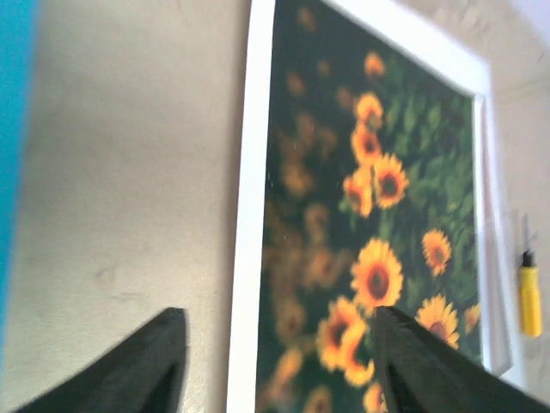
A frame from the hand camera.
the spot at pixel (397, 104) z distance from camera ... 284mm
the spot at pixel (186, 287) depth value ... 166mm
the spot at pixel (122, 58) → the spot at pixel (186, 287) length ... 114mm
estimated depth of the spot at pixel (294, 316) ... 197mm
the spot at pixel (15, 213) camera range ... 126mm
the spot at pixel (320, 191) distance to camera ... 219mm
